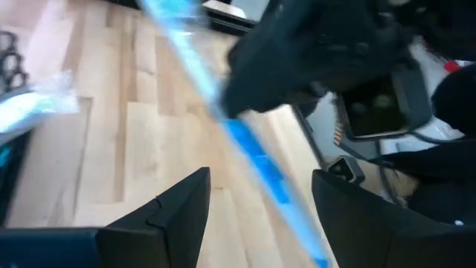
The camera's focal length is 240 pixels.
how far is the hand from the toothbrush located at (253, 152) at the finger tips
1.5 centimeters

